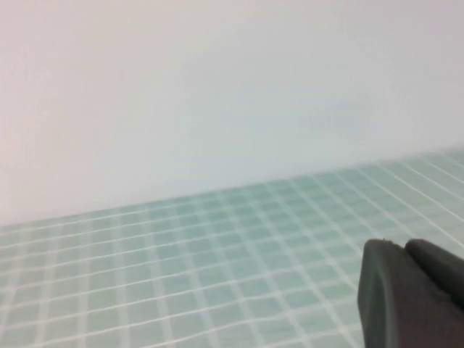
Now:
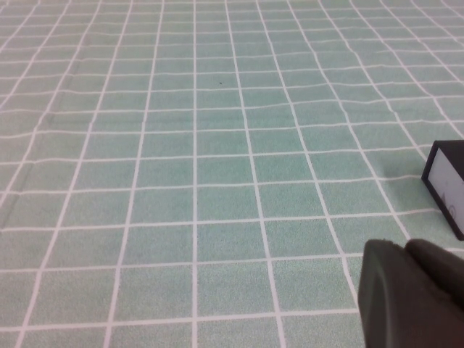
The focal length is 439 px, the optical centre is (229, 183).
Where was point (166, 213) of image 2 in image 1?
out of view
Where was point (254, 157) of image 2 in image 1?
out of view
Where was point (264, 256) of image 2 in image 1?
out of view
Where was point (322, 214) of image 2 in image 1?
out of view
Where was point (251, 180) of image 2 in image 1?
out of view
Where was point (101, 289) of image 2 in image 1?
out of view
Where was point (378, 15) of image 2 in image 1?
[271, 209]
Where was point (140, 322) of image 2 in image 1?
out of view
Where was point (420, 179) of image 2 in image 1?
out of view
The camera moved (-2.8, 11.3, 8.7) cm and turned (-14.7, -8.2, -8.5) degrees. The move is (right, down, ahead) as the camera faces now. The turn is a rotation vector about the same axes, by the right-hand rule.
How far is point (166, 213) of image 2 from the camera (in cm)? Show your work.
In image 1: out of view, so can't triangulate
Depth by eye ~ 31.7 cm
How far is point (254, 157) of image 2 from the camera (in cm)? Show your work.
In image 1: out of view, so can't triangulate
Depth by eye ~ 36.9 cm
